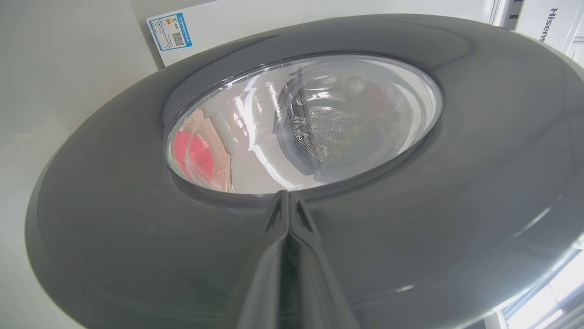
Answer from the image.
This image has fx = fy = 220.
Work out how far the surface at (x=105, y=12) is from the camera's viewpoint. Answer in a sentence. The estimated depth of the surface at (x=105, y=12) from the camera is 16.4 in.
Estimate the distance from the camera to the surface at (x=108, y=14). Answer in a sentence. In this image, the depth of the surface at (x=108, y=14) is roughly 16.5 in.
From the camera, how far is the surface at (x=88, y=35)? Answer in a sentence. Measured from the camera, the surface at (x=88, y=35) is 16.5 in away.
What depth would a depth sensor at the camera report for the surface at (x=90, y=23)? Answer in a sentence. The depth at the surface at (x=90, y=23) is 16.5 in.
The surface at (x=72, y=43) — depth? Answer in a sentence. The surface at (x=72, y=43) sits 15.7 in from the camera.
